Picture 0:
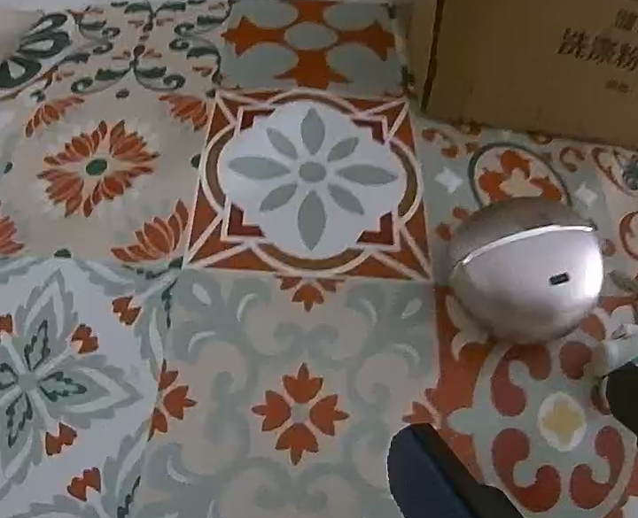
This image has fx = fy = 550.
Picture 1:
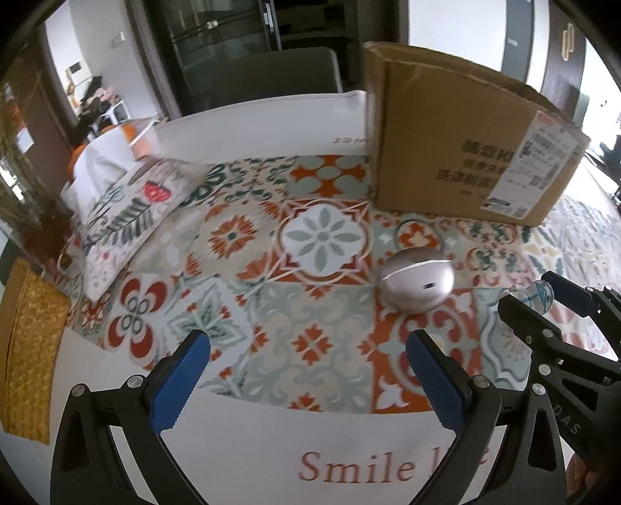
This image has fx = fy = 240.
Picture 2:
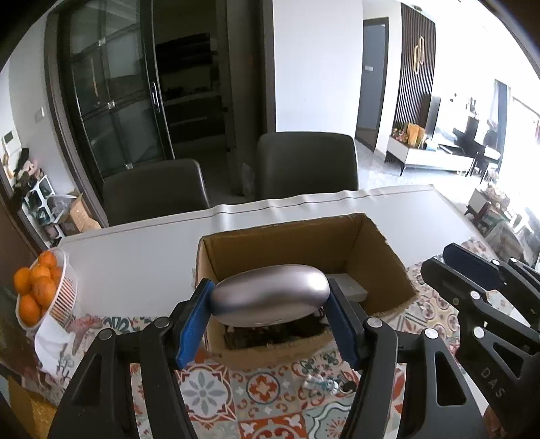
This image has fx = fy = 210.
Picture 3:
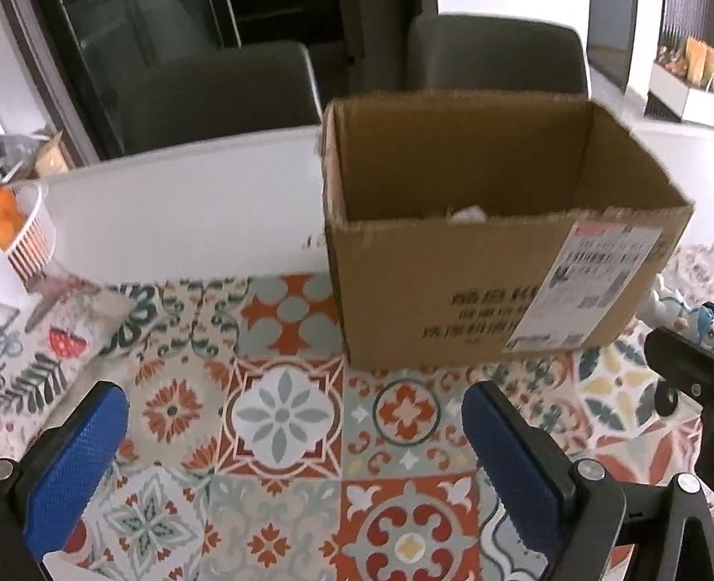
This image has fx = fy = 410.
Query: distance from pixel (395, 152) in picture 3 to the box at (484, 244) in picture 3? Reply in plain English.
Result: The distance is about 149 millimeters.
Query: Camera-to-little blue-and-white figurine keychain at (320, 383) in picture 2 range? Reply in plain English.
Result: It's about 237 millimeters away.
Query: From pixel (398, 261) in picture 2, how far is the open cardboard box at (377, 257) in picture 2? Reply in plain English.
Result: That's roughly 41 millimeters.
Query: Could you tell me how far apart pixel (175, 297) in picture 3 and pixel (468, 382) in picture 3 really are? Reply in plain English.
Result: 282 millimeters
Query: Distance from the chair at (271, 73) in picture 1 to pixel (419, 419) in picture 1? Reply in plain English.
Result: I get 706 millimeters.
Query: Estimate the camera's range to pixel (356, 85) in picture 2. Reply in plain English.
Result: About 1057 millimeters from the camera.
